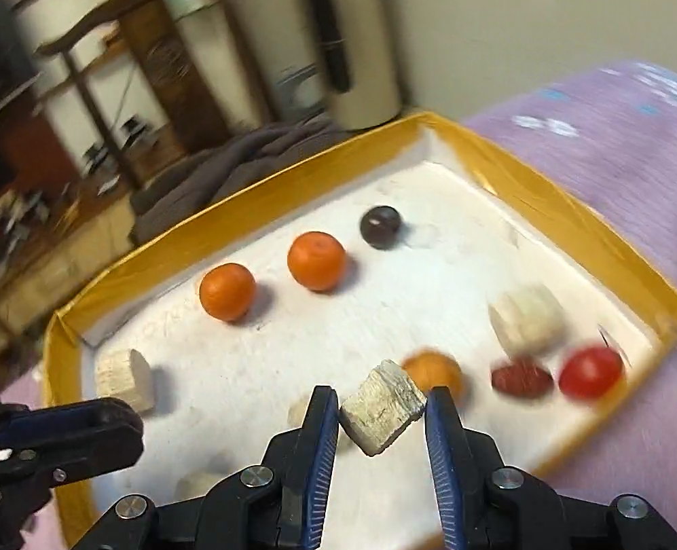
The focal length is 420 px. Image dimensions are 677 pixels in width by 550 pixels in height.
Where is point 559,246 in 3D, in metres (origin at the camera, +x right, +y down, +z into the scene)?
(0.128, -0.017, 0.219)

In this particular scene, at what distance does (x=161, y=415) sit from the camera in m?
0.216

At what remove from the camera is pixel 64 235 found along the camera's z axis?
4.413 ft

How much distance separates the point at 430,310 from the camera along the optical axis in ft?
0.731

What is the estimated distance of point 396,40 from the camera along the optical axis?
1771mm

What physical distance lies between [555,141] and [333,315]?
239 millimetres

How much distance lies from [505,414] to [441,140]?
0.641 feet

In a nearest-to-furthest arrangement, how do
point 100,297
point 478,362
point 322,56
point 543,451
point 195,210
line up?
point 543,451 → point 478,362 → point 100,297 → point 195,210 → point 322,56

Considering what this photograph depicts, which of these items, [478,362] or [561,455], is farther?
[478,362]

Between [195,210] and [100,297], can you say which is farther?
[195,210]

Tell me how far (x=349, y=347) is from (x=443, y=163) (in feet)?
0.525

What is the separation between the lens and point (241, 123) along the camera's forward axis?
76.60 inches

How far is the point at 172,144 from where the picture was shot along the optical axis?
1.631 metres

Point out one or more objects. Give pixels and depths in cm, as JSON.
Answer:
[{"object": "small red fruit", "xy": [591, 371], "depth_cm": 15.2}, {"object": "pale rough chunk", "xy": [383, 409], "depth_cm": 11.1}]

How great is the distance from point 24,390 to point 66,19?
1810 millimetres

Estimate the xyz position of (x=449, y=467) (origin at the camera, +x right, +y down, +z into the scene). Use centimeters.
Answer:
(2.3, 4.1, 8.0)

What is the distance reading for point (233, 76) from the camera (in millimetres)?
1747

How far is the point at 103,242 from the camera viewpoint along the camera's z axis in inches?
56.35
